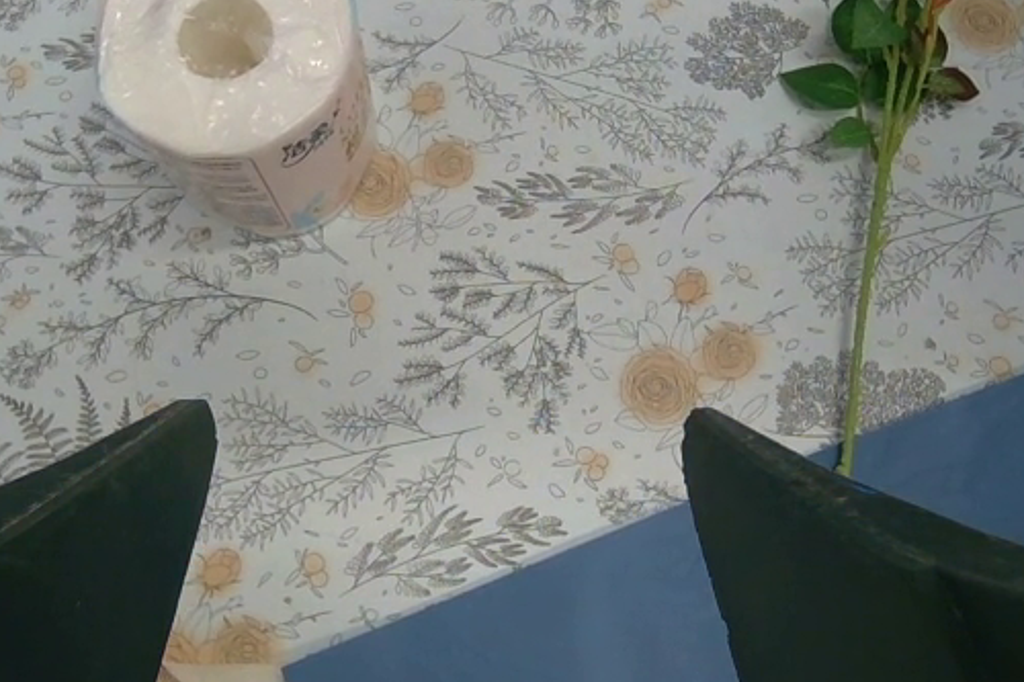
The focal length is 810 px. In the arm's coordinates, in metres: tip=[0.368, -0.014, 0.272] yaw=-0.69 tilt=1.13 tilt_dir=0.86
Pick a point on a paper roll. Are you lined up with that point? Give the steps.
Paper roll: at (230, 33)
Where the gripper would land if lowered straight down: (433, 493)
Offset right in the image: about -0.088 m
Offset up in the image: about 0.182 m
Image right, in the arm's axes = (cos(yaw), sin(yaw)) = (cos(-0.69), sin(-0.69)) = (0.771, -0.637)
Image up, in the arm's axes = (-sin(yaw), cos(yaw)) = (0.637, 0.771)
Move = offset right * image right + offset up * image up = -0.088 * (0.771, -0.637) + 0.182 * (0.637, 0.771) = (0.048, 0.196) m
Target = tip + move = (0.368, -0.014) + (0.048, 0.196) = (0.416, 0.182) m
Distance to move = sqrt(0.048^2 + 0.196^2) = 0.202 m
Lined up (within 0.02 m)? 0.202 >= 0.02, so no
